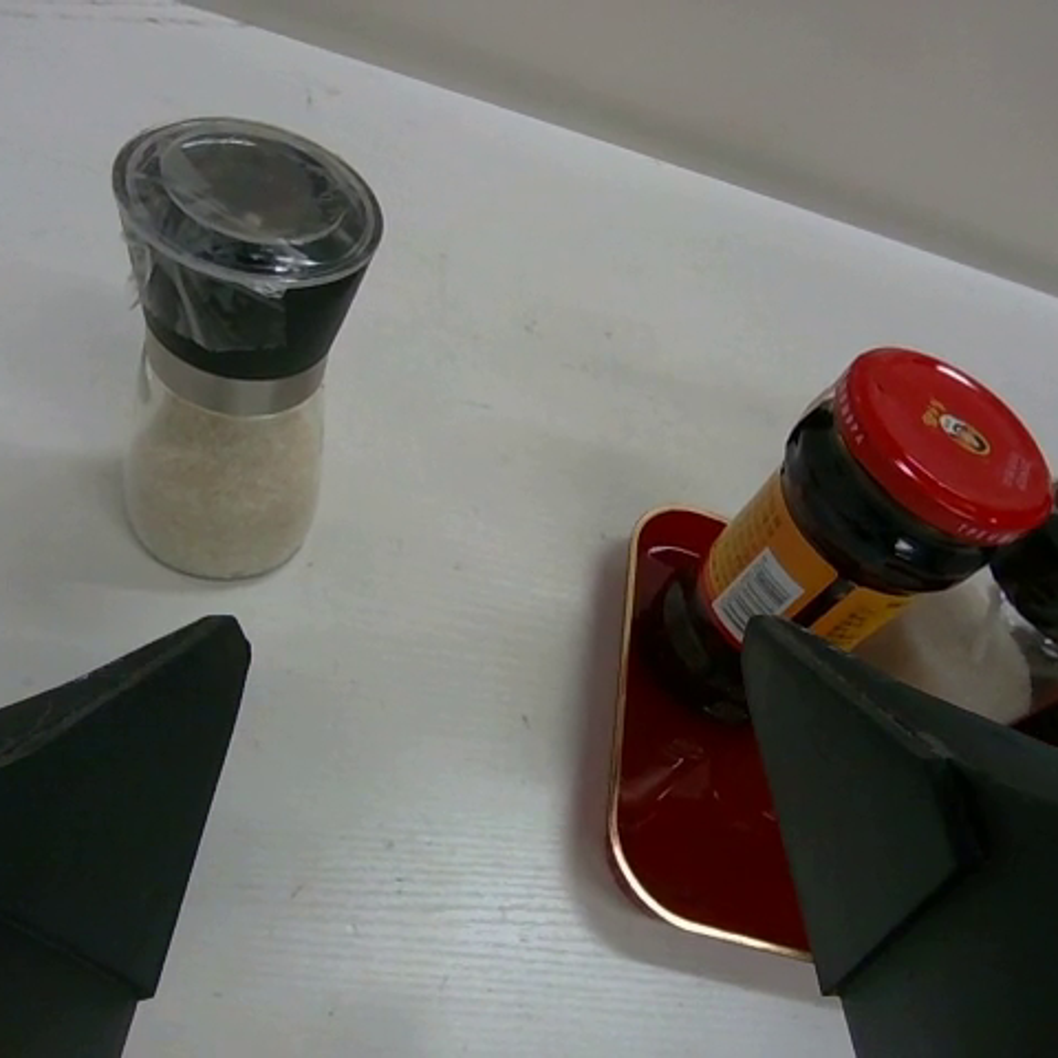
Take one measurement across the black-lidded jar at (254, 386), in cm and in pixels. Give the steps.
Physical size ≈ 13.8 cm
Opposite edges: (244, 121), (262, 572)
Size in the image = sqrt((262 - 244)^2 + (572 - 121)^2) = 451 px
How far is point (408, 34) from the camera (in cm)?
54.9
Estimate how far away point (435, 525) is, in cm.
33.2
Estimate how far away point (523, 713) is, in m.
0.298
